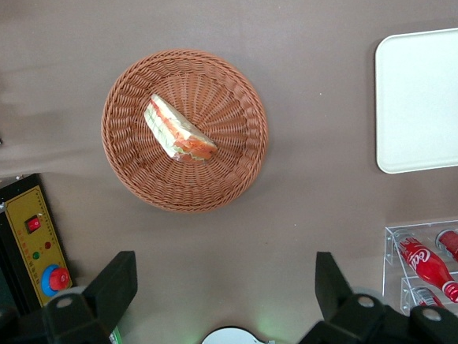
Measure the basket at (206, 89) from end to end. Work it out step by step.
Physical size ≈ 29.0 cm
Edge pixels: (102, 130), (267, 130)
Size in the image = 267 − 102 = 165 px
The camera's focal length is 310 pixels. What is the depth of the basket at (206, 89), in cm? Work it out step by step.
Depth = focal length × physical size ÷ size in the image = 310 × 29.0 ÷ 165 = 54.5 cm
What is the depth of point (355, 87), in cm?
58.1
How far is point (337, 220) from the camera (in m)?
0.649
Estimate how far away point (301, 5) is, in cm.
54.2
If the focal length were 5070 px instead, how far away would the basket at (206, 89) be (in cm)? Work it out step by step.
Depth = focal length × physical size ÷ size in the image = 5070 × 29.0 ÷ 165 = 891.1 cm
